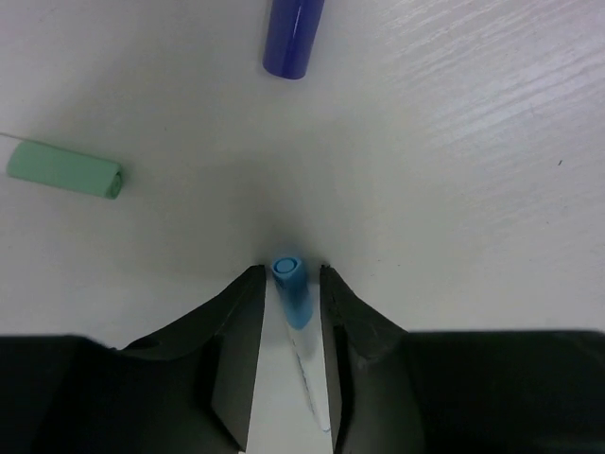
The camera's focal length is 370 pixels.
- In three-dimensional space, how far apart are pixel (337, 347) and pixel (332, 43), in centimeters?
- 7.8 cm
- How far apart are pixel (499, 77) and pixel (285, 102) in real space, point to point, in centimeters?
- 6.1 cm
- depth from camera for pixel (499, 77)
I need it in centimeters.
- 10.3 cm
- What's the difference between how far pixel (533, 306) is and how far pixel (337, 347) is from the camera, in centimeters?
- 9.0 cm
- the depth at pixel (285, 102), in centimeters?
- 10.9 cm
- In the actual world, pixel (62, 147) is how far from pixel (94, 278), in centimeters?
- 6.0 cm
